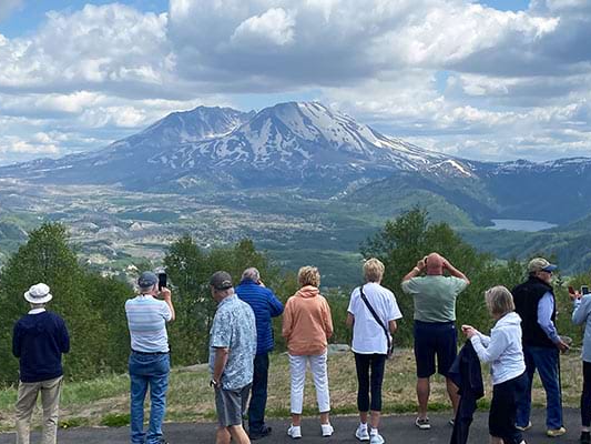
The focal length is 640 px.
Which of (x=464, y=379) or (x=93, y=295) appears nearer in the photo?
(x=464, y=379)

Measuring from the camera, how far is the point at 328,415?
38.0 ft

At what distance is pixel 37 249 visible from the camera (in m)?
37.2

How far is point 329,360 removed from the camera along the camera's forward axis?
20.5m

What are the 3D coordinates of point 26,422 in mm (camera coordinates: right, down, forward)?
(-4174, 3102, 9848)

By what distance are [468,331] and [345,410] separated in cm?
465

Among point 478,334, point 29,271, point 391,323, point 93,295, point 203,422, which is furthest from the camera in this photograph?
point 93,295

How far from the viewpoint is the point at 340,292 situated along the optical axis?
78.3m

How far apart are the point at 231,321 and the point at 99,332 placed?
3184 cm

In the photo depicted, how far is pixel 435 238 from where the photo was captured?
44.5 metres

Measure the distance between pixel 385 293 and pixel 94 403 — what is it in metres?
8.41

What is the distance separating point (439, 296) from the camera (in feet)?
33.7

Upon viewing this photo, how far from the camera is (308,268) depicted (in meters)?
10.5

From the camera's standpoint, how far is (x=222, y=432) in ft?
29.9

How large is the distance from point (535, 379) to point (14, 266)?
30.8 metres

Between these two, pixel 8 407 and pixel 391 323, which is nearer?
pixel 391 323

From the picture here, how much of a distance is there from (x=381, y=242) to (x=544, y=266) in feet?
118

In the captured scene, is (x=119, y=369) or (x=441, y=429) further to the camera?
(x=119, y=369)

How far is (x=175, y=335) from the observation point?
4344 centimetres

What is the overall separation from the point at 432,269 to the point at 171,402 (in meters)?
7.01

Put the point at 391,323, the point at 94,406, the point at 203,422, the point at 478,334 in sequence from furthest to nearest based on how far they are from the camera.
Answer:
the point at 94,406
the point at 203,422
the point at 391,323
the point at 478,334

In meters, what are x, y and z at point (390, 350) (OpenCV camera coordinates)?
(1.52, 2.04, 10.25)

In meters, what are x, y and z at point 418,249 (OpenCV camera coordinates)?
(8.43, 1.87, 44.11)
